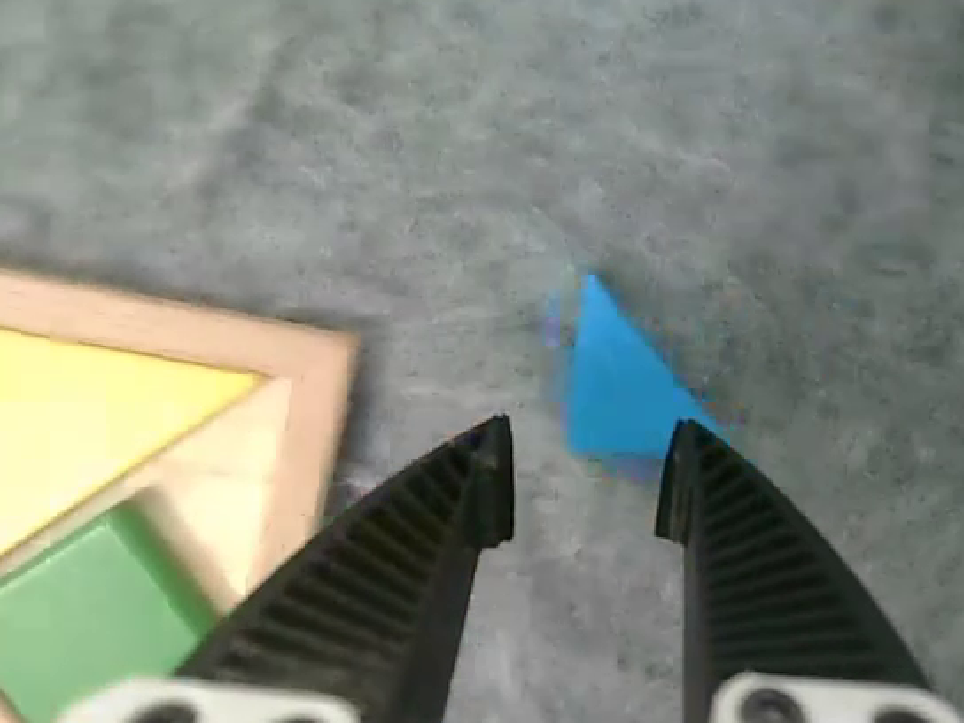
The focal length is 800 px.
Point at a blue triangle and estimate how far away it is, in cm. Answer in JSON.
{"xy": [614, 380], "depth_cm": 15.8}
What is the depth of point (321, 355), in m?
0.152
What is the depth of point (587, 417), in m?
0.159
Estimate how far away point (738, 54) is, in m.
0.162
